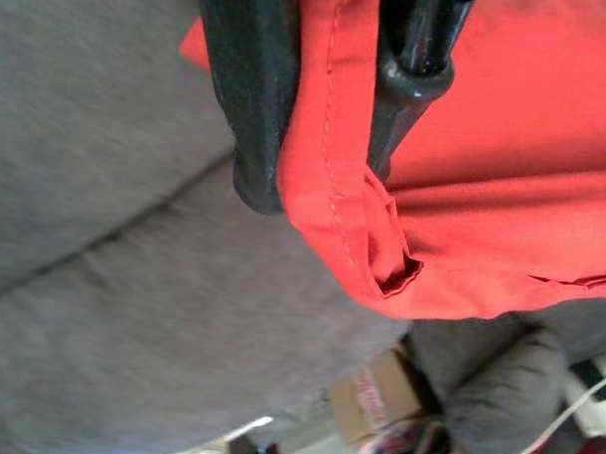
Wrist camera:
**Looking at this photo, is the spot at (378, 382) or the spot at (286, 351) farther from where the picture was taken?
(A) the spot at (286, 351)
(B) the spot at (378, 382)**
B

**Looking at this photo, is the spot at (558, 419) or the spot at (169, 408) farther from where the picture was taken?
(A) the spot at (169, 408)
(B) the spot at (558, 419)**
B

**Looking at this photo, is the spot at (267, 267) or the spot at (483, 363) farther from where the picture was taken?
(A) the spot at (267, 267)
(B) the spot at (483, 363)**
B

